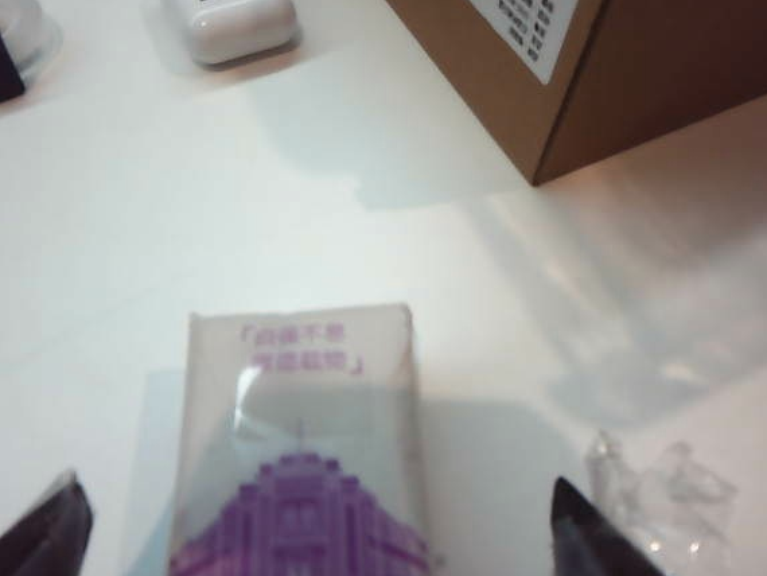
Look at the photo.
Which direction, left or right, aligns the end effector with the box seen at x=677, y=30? right
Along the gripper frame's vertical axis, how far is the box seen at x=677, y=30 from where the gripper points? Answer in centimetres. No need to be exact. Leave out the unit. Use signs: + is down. -5
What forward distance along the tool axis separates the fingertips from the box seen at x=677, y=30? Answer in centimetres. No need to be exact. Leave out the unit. 12
